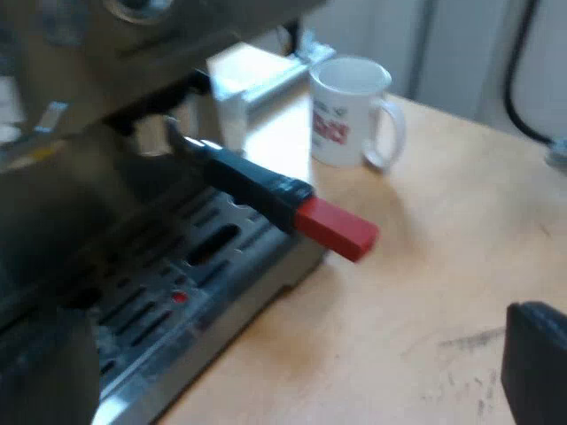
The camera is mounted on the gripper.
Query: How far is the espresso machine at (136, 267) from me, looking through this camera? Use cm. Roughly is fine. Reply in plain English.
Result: Along the camera's viewing axis, the espresso machine at (136, 267) is 41 cm out.
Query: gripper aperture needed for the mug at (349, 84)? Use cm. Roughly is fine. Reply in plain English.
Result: The width of the mug at (349, 84) is 10 cm.
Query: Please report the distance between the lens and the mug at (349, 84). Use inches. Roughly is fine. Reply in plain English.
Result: From where the picture was taken, the mug at (349, 84) is about 24 in away.
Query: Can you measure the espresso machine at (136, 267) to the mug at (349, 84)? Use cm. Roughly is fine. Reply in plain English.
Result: A straight line from the espresso machine at (136, 267) to the mug at (349, 84) would be 33 cm long.
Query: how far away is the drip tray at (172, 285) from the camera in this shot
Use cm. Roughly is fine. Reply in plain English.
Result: Along the camera's viewing axis, the drip tray at (172, 285) is 39 cm out.
